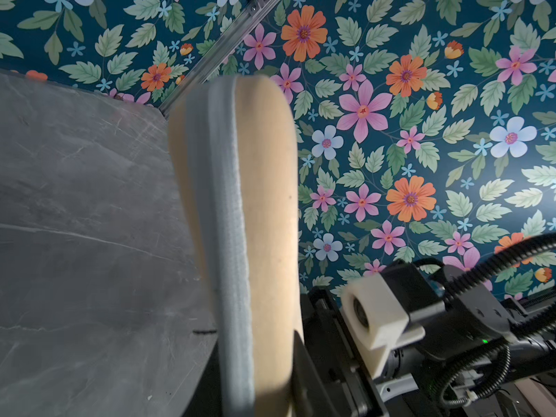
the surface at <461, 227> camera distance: 66 cm
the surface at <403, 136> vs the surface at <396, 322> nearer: the surface at <396, 322>
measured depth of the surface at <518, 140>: 59 cm
